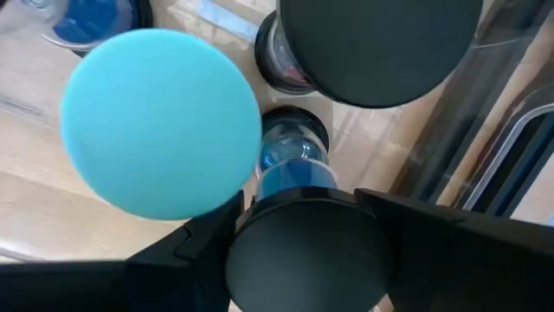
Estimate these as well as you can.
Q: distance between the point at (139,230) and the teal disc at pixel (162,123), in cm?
around 14.0 cm

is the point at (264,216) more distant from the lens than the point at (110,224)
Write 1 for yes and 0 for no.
0

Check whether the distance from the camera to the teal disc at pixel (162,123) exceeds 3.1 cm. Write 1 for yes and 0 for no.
1

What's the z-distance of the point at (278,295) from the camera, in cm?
around 7.1 cm

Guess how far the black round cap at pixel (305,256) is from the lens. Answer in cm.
around 7.0 cm

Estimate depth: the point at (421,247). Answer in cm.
around 6.5 cm

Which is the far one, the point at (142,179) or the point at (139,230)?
the point at (139,230)

